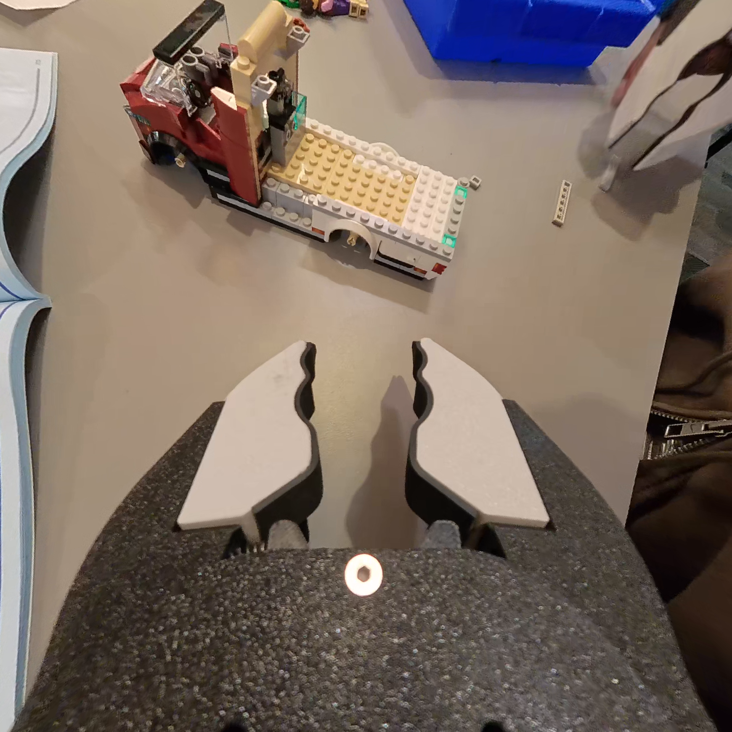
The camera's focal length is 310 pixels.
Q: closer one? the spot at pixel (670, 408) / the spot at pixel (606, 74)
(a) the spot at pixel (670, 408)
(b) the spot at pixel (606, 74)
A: a
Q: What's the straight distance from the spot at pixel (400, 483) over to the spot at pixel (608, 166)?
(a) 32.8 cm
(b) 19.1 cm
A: a
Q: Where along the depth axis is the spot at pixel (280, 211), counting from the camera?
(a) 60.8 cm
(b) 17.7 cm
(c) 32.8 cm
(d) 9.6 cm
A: b
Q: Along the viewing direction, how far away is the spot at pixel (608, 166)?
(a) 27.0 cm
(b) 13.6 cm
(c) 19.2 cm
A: a
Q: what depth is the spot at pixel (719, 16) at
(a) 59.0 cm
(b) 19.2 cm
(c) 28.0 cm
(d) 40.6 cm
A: b
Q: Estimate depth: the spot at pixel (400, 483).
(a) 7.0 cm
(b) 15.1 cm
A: b
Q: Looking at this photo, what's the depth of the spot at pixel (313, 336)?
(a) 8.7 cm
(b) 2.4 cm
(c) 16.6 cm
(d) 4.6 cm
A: c
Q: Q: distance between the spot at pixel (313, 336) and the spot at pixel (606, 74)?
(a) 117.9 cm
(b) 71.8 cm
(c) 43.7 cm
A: c
